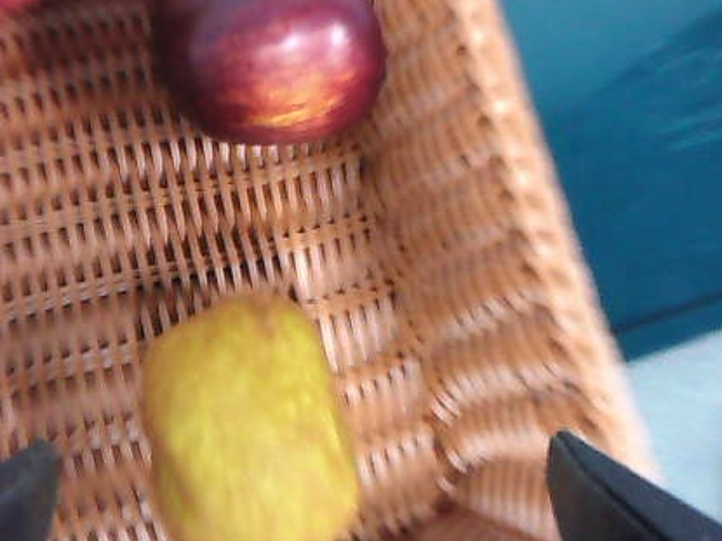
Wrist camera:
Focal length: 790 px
Could you check if the point at x=540, y=510 is closer to the camera than 10 cm?
No.
Estimate the distance that separates the dark red apple near x=272, y=30 and the point at x=615, y=307. Tell me briefly.
About 15.0 cm.
Distance of the point at x=308, y=480 from the lens? Tell me briefly.
Maybe 19.0 cm.
Which is closer to the camera if you compare the yellowish-brown fruit near x=249, y=440 and the point at x=615, y=307? Answer in a sentence.
I'd say the yellowish-brown fruit near x=249, y=440.
